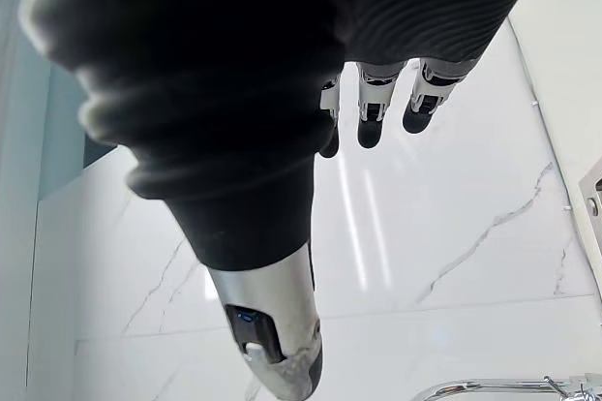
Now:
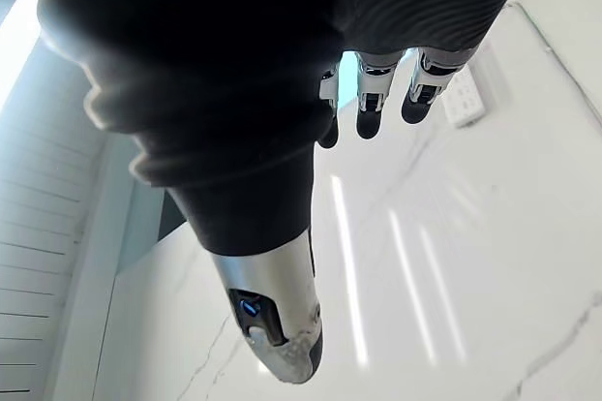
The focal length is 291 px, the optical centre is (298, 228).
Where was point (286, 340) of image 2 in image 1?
on the gripper
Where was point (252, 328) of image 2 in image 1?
on the gripper
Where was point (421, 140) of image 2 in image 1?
hidden
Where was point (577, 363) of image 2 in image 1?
[474, 268]
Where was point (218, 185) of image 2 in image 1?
on the gripper
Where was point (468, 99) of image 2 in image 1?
hidden
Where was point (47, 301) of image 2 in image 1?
out of view
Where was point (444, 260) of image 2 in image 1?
[385, 187]
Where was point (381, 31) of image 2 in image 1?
on the gripper
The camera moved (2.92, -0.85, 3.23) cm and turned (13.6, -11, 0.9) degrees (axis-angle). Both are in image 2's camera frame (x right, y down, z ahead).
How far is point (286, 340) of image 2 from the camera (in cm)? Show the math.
In image 1: it moves with the camera, so can't triangulate
Depth ≈ 8.0 cm
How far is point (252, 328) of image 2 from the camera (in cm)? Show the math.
In image 1: it moves with the camera, so can't triangulate
Depth ≈ 7.7 cm
